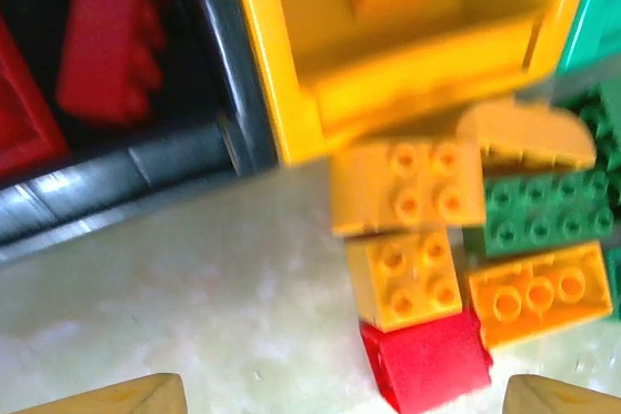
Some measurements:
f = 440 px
If a crop mistakenly cut the red lego @ (436, 361) out of the photo, which half was removed, left or right?
Answer:
right
Which direction, right or left, would a camera pan that heads toward the red lego @ (436, 361)?
Answer:
right
